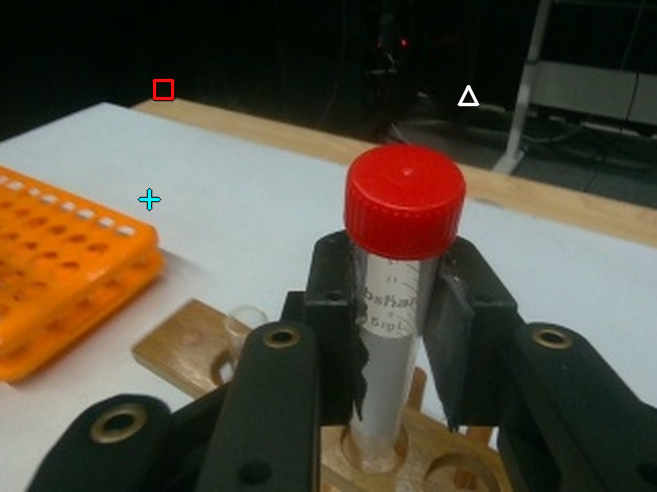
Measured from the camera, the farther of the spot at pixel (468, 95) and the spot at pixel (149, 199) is the spot at pixel (468, 95).
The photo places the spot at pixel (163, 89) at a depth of 158.4 cm.
